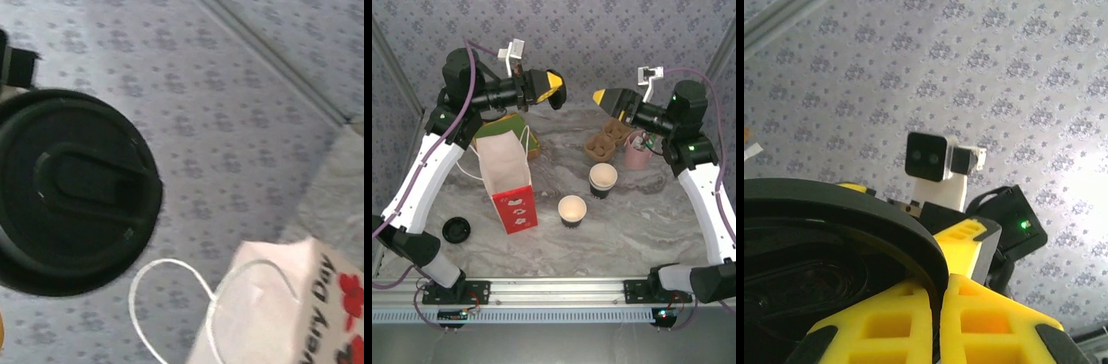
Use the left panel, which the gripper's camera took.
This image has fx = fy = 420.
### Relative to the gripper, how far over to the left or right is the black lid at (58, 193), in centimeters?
5.7 cm to the left.

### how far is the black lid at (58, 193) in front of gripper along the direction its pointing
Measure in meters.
0.070 m ahead.

